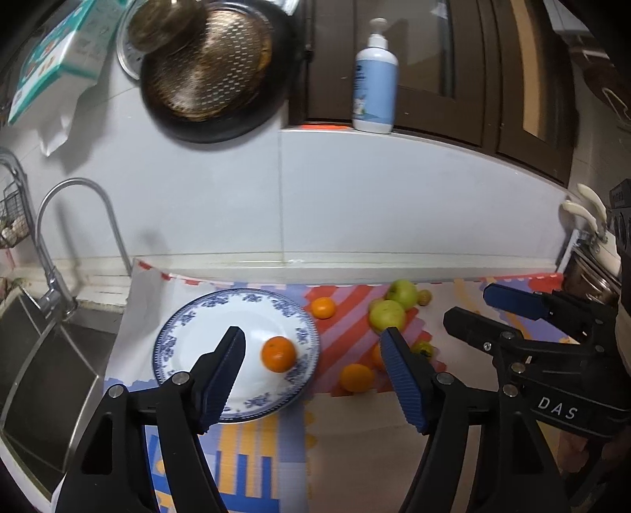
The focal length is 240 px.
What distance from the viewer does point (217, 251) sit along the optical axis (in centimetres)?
37.5

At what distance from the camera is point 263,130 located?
0.28 metres

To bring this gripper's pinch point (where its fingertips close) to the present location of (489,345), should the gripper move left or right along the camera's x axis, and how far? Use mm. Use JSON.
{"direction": "right", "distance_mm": 92}

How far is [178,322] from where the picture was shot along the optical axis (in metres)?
0.31

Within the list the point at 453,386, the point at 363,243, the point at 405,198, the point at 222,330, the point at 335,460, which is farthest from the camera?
the point at 363,243

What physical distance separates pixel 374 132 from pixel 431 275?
260 mm

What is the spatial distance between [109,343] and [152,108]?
14.44 inches

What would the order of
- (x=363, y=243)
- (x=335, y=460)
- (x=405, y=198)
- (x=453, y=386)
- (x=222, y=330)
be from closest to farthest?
1. (x=453, y=386)
2. (x=335, y=460)
3. (x=222, y=330)
4. (x=405, y=198)
5. (x=363, y=243)

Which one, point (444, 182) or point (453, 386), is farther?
point (444, 182)

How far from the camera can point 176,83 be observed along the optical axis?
19.3 centimetres

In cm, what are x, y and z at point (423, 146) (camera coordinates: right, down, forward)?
(16.0, -17.5, 29.1)

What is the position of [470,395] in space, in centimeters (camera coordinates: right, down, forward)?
(5.5, 4.4, 6.3)

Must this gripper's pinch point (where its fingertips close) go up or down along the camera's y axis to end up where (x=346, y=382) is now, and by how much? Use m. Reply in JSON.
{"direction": "down", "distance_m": 0.085}

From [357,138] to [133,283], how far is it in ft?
1.21

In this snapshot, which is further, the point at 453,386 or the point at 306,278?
the point at 306,278

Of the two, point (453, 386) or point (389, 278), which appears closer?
point (453, 386)

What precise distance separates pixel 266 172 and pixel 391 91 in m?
0.21

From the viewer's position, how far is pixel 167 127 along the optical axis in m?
0.24

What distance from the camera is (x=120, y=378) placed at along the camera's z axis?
0.23 meters

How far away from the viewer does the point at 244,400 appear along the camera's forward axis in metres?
0.22

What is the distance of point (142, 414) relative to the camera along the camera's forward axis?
56 mm

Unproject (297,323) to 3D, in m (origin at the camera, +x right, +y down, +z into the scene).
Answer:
(-0.020, 0.075, 0.321)

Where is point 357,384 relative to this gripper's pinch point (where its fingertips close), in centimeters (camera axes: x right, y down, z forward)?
(4.8, 8.7, 10.1)

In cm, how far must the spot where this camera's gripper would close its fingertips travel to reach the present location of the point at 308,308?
23.1

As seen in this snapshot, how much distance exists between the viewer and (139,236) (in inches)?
13.72

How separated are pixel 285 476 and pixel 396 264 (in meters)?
0.34

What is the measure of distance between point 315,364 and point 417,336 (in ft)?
0.51
